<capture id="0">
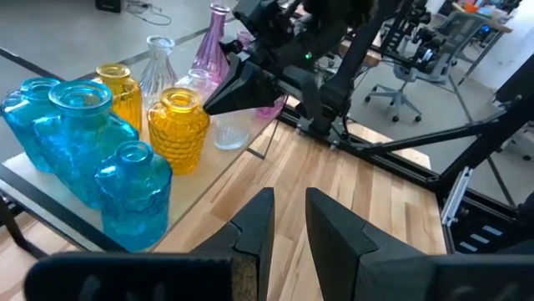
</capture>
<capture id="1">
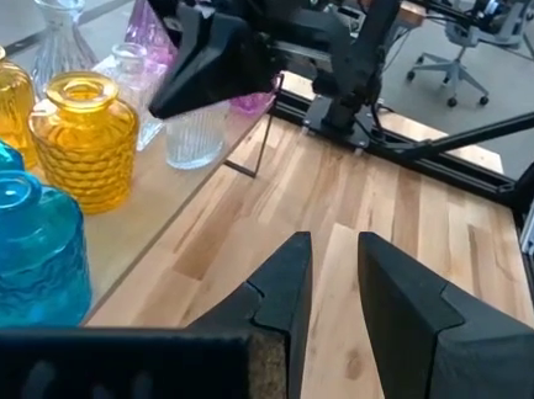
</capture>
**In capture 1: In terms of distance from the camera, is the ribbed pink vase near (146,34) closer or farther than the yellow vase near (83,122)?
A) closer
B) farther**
B

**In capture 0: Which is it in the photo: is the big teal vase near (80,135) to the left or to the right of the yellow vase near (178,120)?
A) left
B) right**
A

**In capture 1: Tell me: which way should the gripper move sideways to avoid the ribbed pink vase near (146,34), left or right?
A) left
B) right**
B

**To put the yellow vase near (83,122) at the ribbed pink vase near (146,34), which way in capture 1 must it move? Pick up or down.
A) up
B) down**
A

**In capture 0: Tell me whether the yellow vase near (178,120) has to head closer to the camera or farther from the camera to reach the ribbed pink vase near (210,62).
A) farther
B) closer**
A

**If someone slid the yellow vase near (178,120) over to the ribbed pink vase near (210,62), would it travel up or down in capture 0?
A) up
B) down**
A

